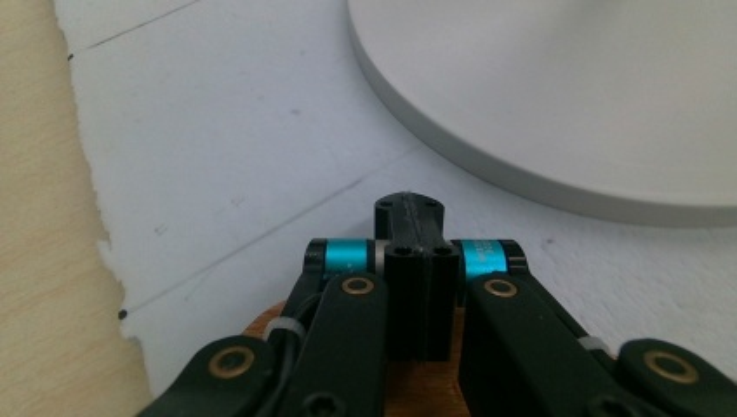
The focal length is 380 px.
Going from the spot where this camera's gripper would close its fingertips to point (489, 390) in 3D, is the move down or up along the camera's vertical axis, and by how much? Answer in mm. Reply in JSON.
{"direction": "down", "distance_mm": 21}

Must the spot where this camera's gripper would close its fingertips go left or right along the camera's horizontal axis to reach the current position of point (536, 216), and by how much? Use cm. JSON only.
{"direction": "right", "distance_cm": 4.1}

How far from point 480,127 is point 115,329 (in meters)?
0.127

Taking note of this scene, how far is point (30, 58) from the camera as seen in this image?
0.635ft

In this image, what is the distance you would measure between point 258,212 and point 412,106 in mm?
61

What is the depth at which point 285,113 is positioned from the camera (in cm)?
13.8

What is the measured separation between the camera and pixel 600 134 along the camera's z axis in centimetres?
11.0

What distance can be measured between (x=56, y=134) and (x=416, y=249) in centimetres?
18.2

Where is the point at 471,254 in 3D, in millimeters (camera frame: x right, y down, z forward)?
(21, 9, 77)

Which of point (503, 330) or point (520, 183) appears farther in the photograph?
point (520, 183)

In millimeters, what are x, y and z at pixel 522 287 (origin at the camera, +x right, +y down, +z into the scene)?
(26, 13, 64)

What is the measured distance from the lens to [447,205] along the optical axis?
0.117 metres

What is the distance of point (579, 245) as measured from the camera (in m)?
0.108

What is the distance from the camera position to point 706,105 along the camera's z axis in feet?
0.366

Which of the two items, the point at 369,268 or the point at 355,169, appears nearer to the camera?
the point at 369,268

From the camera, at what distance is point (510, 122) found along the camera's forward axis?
115 mm

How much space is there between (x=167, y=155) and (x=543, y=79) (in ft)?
0.432

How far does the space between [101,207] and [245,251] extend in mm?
56

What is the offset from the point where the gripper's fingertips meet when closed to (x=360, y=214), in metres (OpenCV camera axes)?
(-0.012, -0.006, 0.005)

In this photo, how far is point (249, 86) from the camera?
0.146 meters

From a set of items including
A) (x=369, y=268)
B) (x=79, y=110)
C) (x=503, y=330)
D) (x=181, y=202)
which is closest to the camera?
(x=503, y=330)

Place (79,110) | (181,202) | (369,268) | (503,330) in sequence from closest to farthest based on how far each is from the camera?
(503,330) < (369,268) < (181,202) < (79,110)

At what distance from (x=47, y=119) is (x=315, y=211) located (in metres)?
0.147

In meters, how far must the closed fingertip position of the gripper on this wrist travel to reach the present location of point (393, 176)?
0.020

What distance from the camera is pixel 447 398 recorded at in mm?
78

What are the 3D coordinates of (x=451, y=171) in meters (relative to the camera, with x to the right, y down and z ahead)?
(0.027, -0.012, 0.122)

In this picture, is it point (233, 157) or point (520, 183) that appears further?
point (233, 157)
